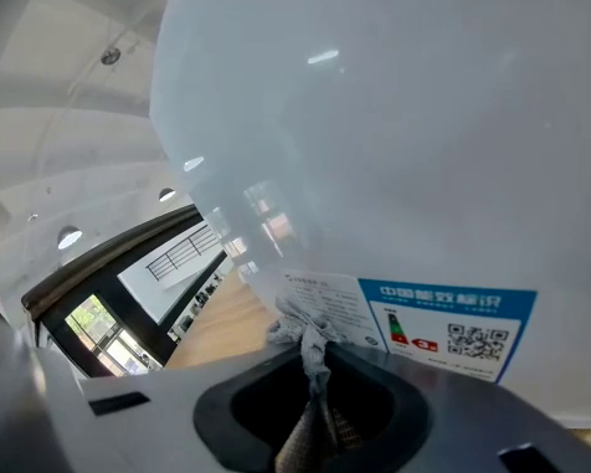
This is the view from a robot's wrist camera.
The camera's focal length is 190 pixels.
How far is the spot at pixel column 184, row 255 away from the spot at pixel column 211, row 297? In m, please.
6.188

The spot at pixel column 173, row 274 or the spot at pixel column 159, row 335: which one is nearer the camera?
spot at pixel column 159, row 335

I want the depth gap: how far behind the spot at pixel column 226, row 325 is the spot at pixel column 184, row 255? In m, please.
5.367

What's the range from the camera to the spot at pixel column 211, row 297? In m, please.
0.472

